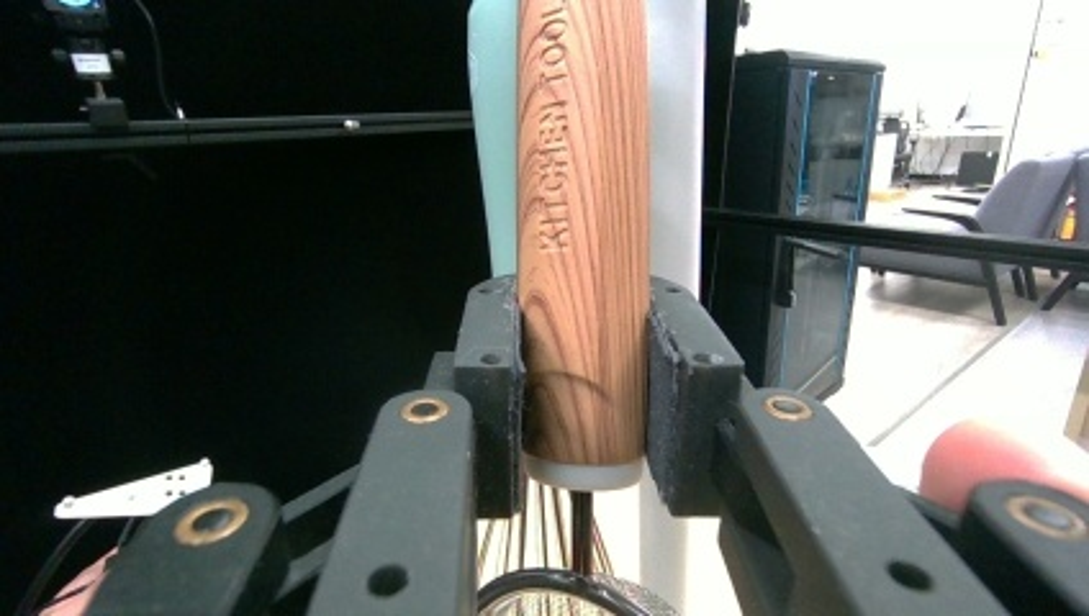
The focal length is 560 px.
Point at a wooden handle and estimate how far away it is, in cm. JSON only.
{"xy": [584, 150], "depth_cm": 9.1}
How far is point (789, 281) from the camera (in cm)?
147.8
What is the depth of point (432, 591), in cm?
4.7
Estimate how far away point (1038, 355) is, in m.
2.330
